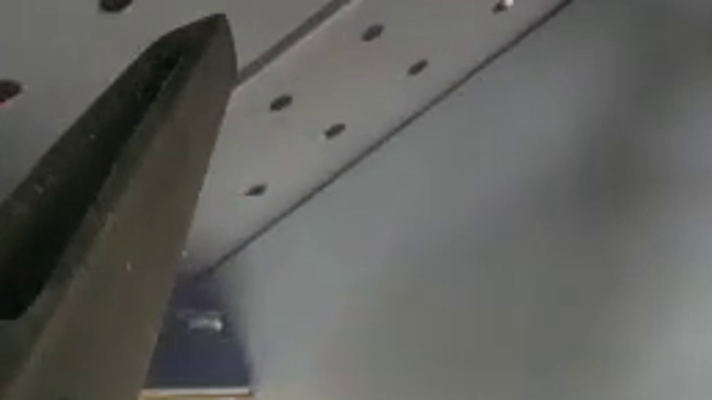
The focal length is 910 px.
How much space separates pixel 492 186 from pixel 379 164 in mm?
28

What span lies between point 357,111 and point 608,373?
0.079 m

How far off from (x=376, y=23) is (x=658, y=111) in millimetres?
67

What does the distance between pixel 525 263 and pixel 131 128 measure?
0.114 meters

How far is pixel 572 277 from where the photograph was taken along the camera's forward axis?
0.195 m

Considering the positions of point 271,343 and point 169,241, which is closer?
point 169,241

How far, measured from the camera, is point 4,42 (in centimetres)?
14.8

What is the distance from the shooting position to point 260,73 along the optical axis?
7.10 inches

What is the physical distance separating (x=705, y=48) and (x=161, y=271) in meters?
0.137

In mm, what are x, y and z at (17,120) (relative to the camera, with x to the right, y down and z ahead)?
(-56, -14, 163)

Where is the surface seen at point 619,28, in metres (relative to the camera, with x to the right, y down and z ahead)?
(0.061, -0.039, 0.200)

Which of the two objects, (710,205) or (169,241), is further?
(710,205)

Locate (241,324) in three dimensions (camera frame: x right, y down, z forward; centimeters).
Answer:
(-2.6, 2.9, 22.5)

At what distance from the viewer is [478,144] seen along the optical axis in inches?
8.22

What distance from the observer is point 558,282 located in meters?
0.196

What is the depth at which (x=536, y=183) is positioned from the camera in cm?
20.2

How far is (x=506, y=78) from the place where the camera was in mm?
209

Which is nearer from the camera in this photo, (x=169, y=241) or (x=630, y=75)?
(x=169, y=241)

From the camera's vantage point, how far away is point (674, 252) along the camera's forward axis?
0.618 ft

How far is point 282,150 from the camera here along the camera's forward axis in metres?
0.205

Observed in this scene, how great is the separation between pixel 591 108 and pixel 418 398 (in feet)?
0.247
